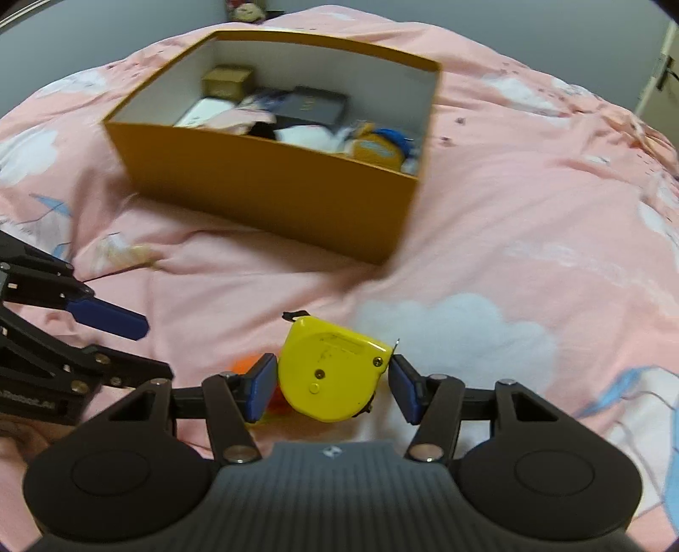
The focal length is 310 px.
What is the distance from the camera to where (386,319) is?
208mm

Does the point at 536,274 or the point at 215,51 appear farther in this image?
the point at 215,51

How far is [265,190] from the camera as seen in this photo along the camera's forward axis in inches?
10.13

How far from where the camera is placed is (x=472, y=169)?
0.864ft

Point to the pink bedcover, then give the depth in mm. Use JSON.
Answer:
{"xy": [509, 255], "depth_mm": 181}

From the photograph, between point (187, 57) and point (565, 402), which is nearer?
point (565, 402)

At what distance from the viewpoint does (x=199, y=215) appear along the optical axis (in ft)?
0.965

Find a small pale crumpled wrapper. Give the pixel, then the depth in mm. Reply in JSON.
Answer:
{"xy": [127, 255], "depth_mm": 256}

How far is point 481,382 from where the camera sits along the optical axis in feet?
0.483

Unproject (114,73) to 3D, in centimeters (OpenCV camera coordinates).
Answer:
(-45.2, -44.0, 42.6)

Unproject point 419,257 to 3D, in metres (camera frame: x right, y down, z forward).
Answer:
(0.064, -0.022, 0.230)

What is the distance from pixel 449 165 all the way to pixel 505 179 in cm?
6.4

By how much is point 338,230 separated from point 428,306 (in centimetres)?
11.7

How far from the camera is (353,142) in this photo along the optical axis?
0.919 feet

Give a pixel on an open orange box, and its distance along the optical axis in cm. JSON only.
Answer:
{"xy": [272, 178], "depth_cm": 24.3}

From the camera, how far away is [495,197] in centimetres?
23.1

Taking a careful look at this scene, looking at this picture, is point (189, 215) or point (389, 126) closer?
point (189, 215)

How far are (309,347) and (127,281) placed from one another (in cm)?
21.3

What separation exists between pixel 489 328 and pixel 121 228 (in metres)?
0.329

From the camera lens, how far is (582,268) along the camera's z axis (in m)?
0.151

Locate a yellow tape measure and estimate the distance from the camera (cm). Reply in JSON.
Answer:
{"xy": [333, 376], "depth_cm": 14.0}
